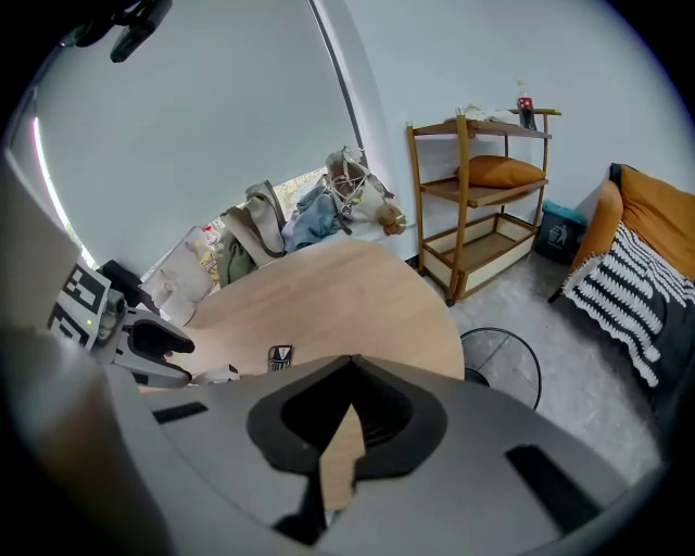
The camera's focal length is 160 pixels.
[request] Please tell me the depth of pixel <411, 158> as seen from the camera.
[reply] The distance between the lens and pixel <411, 158> is 20.0 in.
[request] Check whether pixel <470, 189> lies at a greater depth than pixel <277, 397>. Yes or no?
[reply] Yes.
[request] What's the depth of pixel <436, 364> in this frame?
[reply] Pixel <436, 364> appears at a camera distance of 6.1 in.
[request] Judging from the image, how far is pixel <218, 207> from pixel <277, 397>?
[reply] A straight line from pixel <218, 207> to pixel <277, 397> would be 33.2 in long.
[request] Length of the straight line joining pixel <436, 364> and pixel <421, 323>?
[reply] A string stretched from pixel <436, 364> to pixel <421, 323> would measure 2.1 in.
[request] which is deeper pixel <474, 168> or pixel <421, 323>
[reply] In terms of distance to the camera, between pixel <474, 168> and pixel <421, 323> the larger belongs to pixel <474, 168>.
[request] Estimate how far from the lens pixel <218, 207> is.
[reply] The distance between the lens and pixel <218, 207> is 22.7 in.
